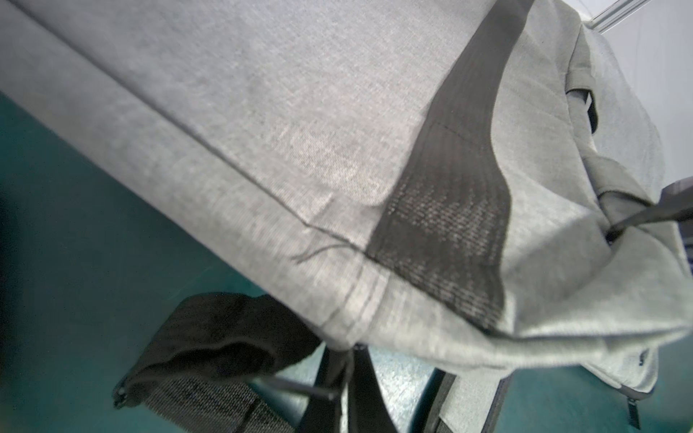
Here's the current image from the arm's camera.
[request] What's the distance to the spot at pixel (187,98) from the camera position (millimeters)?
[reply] 69 millimeters
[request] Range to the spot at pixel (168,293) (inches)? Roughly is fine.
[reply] 6 inches
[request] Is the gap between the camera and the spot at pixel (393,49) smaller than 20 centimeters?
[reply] yes
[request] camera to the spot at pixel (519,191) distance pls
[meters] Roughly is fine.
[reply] 0.09 meters
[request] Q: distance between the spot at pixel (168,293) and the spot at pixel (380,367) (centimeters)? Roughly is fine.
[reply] 16 centimeters
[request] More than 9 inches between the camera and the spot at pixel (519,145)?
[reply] no
